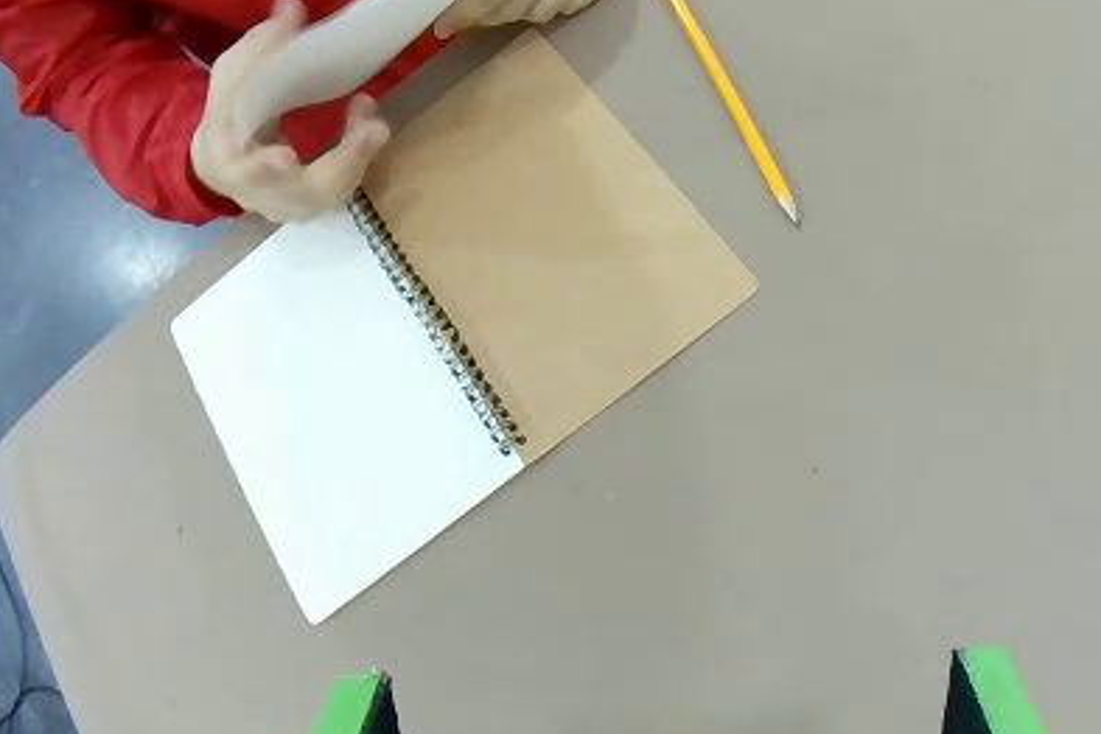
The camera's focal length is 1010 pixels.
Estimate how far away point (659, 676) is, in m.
0.431
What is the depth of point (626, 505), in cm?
45.9
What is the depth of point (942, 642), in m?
0.397
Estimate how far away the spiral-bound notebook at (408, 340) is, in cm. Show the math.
Real size ≈ 27.6 cm
Opposite edges: (236, 473), (647, 158)
Apparent size = √((647 − 236)² + (473 − 158)²) = 518 px
Depth = focal length × real size / apparent size = 1010 × 27.6 / 518 = 53.8 cm
